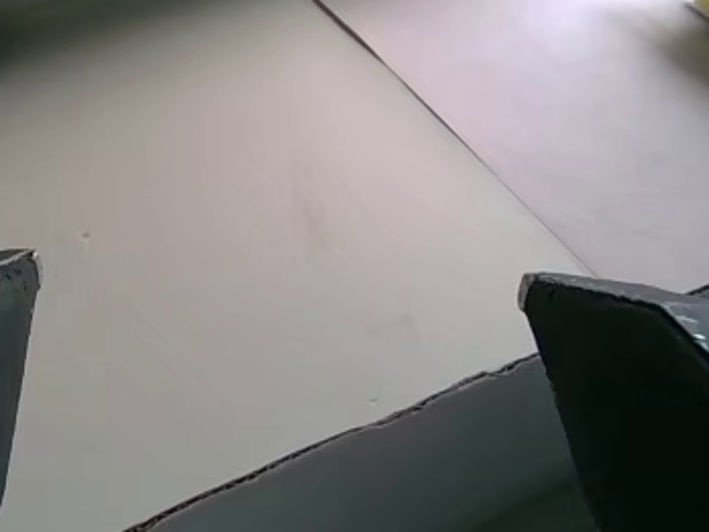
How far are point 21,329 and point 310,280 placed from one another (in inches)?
7.52

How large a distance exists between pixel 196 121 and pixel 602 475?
0.274m

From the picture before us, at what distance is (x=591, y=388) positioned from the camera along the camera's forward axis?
9.4 centimetres

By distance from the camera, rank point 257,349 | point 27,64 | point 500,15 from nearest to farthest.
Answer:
point 257,349 → point 27,64 → point 500,15

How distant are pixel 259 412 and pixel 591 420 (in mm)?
163

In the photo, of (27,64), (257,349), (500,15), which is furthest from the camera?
(500,15)

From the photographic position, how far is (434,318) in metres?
0.281

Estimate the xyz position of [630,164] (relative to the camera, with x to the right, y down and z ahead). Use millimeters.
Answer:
(112, -42, 354)

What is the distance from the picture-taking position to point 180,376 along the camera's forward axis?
0.249m

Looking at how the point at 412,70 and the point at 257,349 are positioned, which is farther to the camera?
the point at 412,70

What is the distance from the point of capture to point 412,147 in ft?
1.126

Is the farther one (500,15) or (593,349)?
(500,15)

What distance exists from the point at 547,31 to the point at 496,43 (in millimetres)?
31

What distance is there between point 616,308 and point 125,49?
32.0 centimetres

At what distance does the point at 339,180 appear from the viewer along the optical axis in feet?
1.061

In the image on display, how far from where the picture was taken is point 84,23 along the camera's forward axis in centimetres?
36.8

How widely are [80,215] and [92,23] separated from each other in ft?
0.423

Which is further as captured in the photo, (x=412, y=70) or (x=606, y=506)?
(x=412, y=70)

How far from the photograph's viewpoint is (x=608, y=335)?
0.090m

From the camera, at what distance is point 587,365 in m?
0.095

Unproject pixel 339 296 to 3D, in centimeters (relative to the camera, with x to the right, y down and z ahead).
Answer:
(-0.6, 1.0, 28.2)

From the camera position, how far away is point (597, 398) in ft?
0.304

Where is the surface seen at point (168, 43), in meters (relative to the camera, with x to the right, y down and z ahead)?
(-0.087, -0.105, 0.370)
